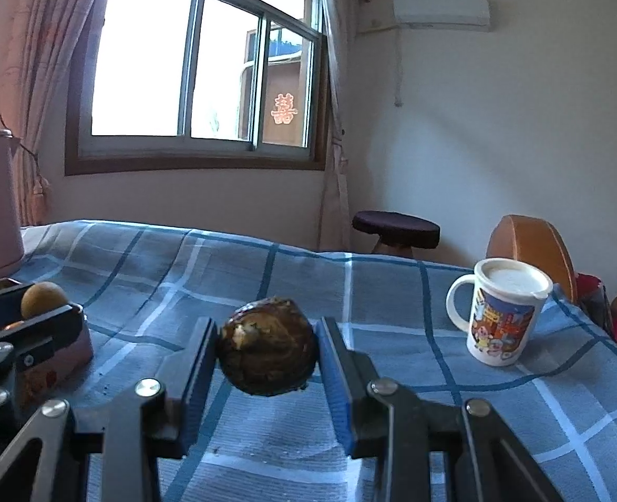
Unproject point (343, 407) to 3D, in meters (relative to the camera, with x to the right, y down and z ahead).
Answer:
(0.010, 0.040, 0.075)

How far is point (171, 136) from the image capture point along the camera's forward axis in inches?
53.40

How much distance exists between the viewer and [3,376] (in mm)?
64

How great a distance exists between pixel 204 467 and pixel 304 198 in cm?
223.1

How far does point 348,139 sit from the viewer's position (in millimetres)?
2612

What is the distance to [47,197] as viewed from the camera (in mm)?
805

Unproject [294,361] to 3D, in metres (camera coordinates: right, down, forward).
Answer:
(-0.004, 0.038, 0.108)

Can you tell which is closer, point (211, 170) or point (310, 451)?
point (310, 451)

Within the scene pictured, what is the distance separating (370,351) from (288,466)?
0.16m

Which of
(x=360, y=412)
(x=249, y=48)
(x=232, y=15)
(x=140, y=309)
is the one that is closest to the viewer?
(x=360, y=412)

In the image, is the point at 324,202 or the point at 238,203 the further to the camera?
the point at 324,202

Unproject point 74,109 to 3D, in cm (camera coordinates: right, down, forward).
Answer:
(-85.7, -53.4, 87.9)

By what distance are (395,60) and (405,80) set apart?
19.0 cm

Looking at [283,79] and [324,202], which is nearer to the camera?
[283,79]

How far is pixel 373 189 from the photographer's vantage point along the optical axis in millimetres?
2595

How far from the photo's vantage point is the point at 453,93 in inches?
80.36

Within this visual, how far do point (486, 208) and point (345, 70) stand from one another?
146.9 centimetres

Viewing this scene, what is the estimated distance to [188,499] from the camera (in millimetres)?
133

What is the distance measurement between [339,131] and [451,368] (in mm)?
2307

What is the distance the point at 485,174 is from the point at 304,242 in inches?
58.37

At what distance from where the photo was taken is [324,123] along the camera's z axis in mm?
2337

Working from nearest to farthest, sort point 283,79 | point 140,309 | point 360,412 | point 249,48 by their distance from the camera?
1. point 360,412
2. point 140,309
3. point 249,48
4. point 283,79

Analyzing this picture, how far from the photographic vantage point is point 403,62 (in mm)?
2186
